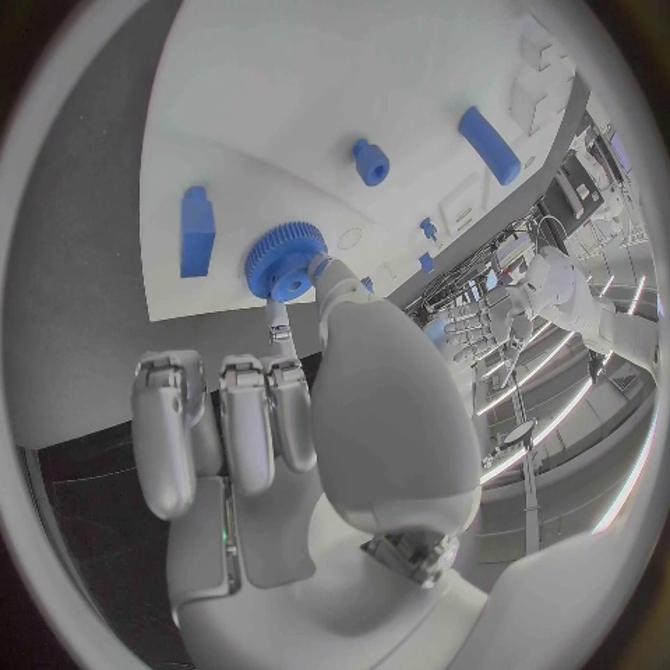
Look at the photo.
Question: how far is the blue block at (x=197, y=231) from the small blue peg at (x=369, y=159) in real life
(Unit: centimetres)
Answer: about 6.8 cm

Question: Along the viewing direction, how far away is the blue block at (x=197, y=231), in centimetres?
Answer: about 5.2 cm

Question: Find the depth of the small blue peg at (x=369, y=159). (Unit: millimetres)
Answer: about 62 mm

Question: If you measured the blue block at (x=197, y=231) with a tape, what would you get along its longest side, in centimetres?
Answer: about 3.2 cm

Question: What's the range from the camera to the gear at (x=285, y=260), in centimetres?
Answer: about 11.2 cm

